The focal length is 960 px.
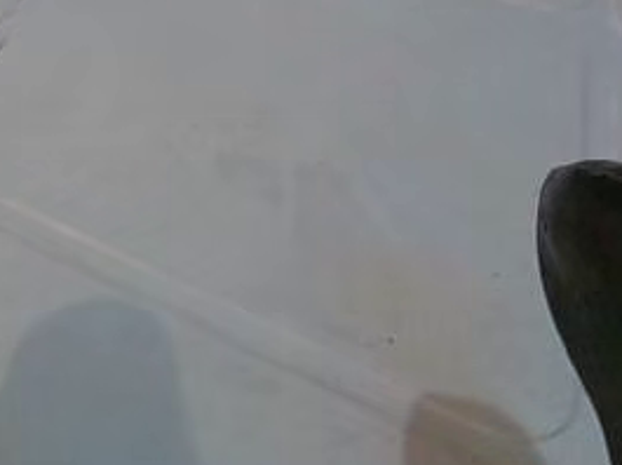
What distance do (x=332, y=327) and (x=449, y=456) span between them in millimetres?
24

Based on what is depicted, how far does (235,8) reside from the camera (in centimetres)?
19.9

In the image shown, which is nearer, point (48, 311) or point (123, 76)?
point (48, 311)

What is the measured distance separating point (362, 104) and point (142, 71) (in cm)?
4.2

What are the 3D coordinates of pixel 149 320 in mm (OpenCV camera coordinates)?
(-24, 13, 139)

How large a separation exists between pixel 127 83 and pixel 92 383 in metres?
0.067

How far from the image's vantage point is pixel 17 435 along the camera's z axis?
0.123 meters

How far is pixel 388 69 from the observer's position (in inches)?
7.49

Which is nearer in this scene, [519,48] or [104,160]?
[104,160]

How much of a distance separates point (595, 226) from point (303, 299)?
0.189 ft

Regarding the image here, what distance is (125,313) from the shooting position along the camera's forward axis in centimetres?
13.9

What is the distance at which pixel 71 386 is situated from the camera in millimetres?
129

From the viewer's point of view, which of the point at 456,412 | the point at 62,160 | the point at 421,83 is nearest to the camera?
the point at 456,412

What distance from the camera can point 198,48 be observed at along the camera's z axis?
0.613 feet

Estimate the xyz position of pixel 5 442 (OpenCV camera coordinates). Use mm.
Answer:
(-39, 27, 122)

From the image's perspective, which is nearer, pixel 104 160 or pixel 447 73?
pixel 104 160

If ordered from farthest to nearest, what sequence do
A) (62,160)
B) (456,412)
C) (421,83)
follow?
(421,83), (62,160), (456,412)

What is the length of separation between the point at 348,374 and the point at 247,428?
0.055ft

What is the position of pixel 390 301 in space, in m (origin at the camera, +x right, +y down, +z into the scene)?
(0.011, 0.010, 0.148)

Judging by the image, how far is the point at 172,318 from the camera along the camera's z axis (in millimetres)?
140

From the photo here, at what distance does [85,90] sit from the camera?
0.173 metres

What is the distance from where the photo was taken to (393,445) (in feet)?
0.431

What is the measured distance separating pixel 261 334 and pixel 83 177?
42mm
